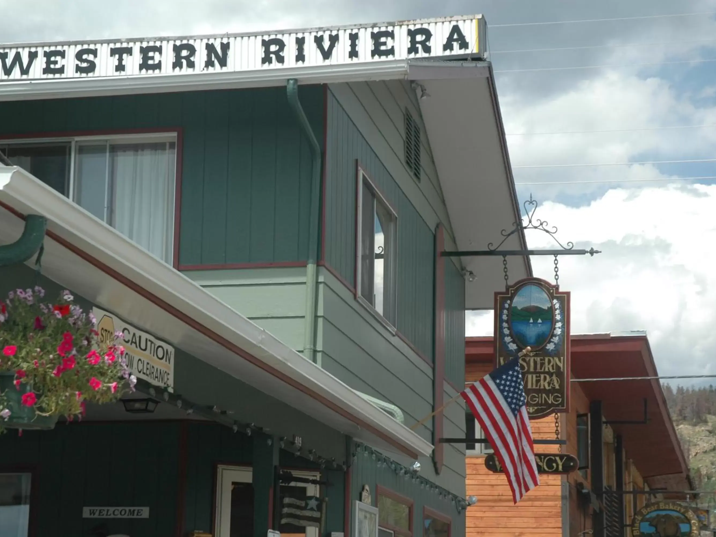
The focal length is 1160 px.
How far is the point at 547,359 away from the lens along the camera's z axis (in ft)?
48.1

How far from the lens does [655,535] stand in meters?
27.3

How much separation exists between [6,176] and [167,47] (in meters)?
6.86

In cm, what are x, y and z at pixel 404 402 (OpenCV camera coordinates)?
(53, 153, 1324)

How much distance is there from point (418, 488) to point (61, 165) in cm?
595

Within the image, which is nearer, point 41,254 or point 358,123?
point 41,254

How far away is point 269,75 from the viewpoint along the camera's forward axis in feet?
32.2

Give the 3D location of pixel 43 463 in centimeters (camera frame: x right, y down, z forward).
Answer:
(-269, 167, 984)

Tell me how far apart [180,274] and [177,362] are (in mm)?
1356

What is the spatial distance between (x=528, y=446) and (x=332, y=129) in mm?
4098

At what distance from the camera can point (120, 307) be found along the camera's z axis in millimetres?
6171

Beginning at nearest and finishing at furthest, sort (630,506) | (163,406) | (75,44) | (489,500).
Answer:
1. (163,406)
2. (75,44)
3. (489,500)
4. (630,506)

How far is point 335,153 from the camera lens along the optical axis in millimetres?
10725

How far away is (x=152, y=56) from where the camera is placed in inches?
438

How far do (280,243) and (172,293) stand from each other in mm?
4451

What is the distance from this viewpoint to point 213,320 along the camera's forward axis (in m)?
6.44

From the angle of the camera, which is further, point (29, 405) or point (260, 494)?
point (260, 494)

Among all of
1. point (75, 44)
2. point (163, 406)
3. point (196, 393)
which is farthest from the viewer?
point (75, 44)

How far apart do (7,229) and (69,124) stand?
6114 millimetres

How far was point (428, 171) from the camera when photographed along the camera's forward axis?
48.7 feet

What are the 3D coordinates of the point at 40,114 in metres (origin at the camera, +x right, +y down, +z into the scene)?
(-3.01, -1.46, 10.92)

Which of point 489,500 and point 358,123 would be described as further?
point 489,500

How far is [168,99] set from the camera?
10.9m
